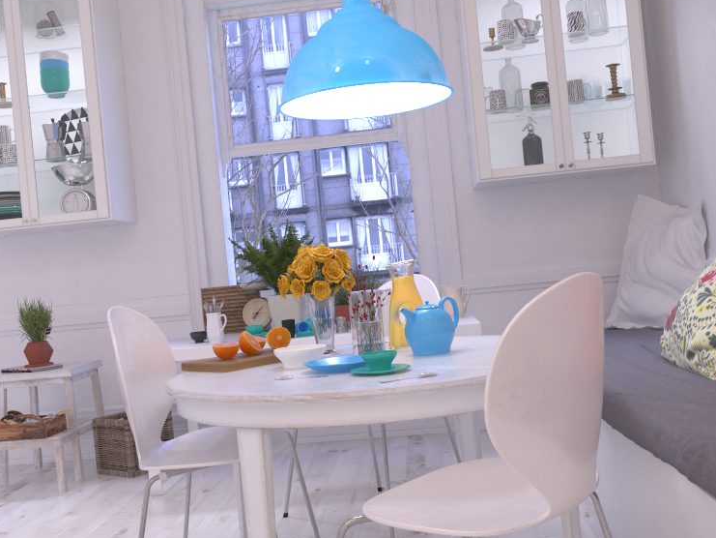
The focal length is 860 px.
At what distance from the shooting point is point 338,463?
12.9ft

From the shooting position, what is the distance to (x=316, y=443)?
4431 millimetres

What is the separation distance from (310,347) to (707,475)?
115cm

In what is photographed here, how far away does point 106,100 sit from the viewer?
14.1 ft

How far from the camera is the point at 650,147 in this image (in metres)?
4.01

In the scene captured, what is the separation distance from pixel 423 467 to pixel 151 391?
1633mm

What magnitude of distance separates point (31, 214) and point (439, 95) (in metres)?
2.36

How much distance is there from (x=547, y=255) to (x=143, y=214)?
215cm

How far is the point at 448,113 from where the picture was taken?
4469 millimetres

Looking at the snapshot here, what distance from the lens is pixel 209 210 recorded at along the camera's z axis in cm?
460

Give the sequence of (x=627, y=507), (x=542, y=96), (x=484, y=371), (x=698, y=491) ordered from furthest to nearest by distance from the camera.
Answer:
(x=542, y=96), (x=627, y=507), (x=484, y=371), (x=698, y=491)

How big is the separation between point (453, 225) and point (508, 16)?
3.51 ft

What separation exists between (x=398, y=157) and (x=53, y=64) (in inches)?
161

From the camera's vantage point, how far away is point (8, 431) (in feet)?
12.6

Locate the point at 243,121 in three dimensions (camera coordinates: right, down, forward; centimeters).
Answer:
(-63, -81, 470)

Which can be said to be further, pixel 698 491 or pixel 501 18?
pixel 501 18

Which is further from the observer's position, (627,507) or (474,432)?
(474,432)

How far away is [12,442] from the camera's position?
3846mm

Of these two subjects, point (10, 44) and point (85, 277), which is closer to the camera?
point (10, 44)

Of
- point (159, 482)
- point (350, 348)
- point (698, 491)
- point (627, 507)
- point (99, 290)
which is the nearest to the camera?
point (698, 491)

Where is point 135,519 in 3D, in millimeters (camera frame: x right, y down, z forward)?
(-859, 965, 3295)

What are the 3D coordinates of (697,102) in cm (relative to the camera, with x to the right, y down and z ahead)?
(147, -72, 374)

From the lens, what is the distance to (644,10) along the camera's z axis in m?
4.40
